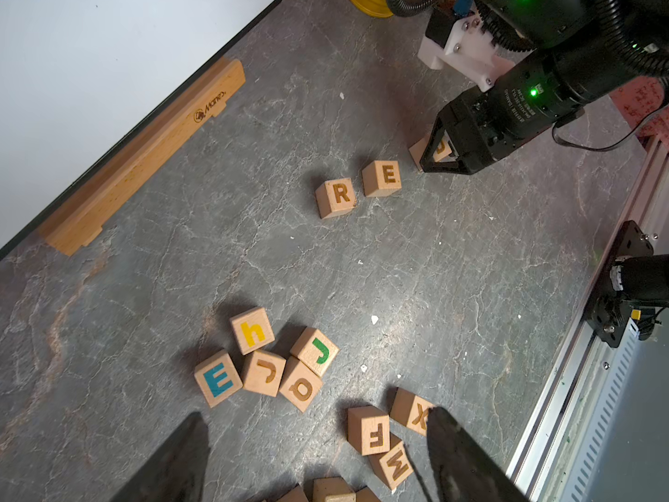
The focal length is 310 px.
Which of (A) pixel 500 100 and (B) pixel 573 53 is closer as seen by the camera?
(B) pixel 573 53

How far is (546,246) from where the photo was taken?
46.5 cm

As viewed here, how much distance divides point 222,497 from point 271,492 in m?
0.042

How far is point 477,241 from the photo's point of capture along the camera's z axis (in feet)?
1.360

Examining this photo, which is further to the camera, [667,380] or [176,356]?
[667,380]

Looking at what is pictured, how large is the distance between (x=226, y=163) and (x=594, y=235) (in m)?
0.557

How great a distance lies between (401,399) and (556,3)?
0.320 metres

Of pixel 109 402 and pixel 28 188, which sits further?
pixel 109 402

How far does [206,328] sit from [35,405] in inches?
5.02

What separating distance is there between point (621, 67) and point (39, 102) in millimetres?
358

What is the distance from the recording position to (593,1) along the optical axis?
19.6 centimetres

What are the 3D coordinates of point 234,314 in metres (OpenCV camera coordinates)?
(-0.093, 0.055, 0.284)

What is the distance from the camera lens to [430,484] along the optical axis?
34.0cm

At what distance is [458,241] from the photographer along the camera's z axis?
1.320 ft

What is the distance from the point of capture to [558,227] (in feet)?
1.578

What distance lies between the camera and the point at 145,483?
6.5 centimetres

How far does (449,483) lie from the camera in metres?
0.083

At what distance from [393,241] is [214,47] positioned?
0.250 m

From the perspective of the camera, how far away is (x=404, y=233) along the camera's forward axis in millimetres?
372

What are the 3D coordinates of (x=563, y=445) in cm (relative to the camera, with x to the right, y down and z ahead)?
(29.3, 23.5, 42.1)

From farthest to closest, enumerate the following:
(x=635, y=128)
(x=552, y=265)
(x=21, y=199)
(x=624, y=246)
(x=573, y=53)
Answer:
(x=635, y=128)
(x=624, y=246)
(x=552, y=265)
(x=573, y=53)
(x=21, y=199)

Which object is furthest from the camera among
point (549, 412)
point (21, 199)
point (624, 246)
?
point (624, 246)

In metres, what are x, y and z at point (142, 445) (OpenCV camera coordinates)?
(-0.155, 0.146, 0.243)
